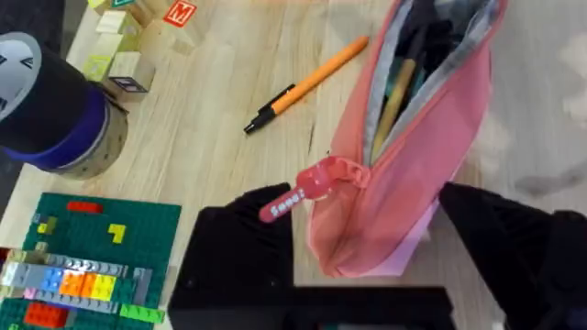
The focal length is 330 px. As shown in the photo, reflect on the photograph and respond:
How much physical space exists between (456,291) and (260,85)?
9.50 inches

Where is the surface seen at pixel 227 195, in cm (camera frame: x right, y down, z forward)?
(-5.6, 2.4, 29.7)

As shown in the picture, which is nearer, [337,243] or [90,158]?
[337,243]

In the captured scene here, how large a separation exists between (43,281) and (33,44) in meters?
0.189

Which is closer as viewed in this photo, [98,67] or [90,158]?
[90,158]

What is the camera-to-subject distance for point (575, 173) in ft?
0.794

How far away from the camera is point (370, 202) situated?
0.594 ft

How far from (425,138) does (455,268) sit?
10.7 centimetres

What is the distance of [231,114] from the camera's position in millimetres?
325

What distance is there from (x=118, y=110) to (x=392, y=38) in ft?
0.908

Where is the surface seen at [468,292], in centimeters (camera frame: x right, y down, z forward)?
(12.4, 8.7, 23.3)

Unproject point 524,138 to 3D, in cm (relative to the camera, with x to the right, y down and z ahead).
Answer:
(18.0, -2.3, 25.8)

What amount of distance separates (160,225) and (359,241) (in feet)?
0.621

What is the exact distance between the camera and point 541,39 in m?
0.280

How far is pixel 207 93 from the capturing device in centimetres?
33.9

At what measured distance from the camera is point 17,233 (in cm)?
33.4

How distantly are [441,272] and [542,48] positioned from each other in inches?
8.09

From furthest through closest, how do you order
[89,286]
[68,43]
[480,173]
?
[68,43], [480,173], [89,286]

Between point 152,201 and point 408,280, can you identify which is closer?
point 408,280

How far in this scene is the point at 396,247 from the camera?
0.730 feet

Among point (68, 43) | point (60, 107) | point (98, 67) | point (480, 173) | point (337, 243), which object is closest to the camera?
point (337, 243)

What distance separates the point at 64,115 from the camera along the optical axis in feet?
0.936

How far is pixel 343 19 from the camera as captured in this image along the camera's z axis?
1.087 feet
